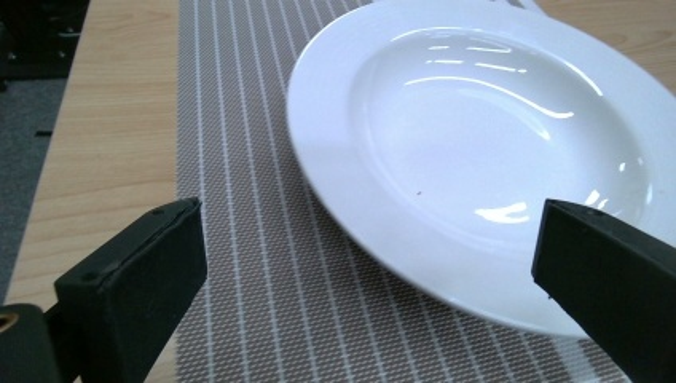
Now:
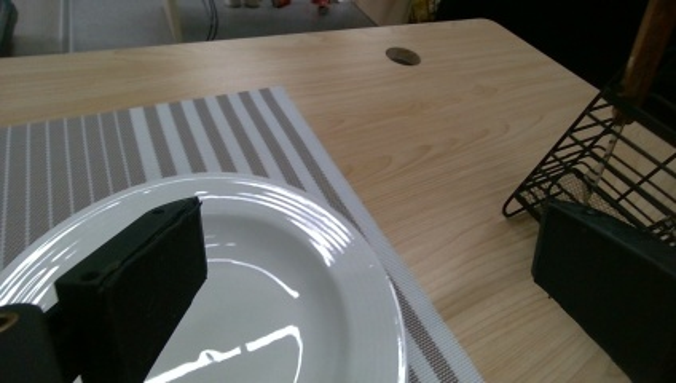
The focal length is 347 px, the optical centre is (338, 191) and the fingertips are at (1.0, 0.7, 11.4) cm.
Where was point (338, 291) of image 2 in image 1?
[622, 119]
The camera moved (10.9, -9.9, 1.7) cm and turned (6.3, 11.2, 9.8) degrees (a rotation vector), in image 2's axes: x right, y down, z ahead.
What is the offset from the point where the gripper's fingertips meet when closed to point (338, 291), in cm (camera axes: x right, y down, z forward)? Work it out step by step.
Match in image 1: (622, 119)
Lens distortion: small
With the camera's turn undone = (622, 119) rotated by (-6.3, -11.2, -9.8) degrees = (509, 129)
Shift in x = 509 − 338 = 171 px
Pixels from centre = 509 − 338 = 171 px
Depth = (focal length × move right − pixels from centre × move ahead) ÷ shift = (347 × 10.9 − 171 × 1.7) ÷ 171 = (3782.3 − 290.7) ÷ 171 = 3491.6 ÷ 171 = 20.4 cm
Right of the camera = (x − centre x) × depth ÷ focal length = (338 − 338) × 20.4 ÷ 347 = 0.0 cm
Down from the camera = (y − centre y) × depth ÷ focal length = (291 − 191) × 20.4 ÷ 347 = 5.9 cm
Offset = (right, down, depth) − fingertips = (0.0, 5.9, 20.4) − (1.0, 0.7, 11.4) = (-1.0, 5.2, 9.0) cm
If I closed now, would that point be between the fingertips? no
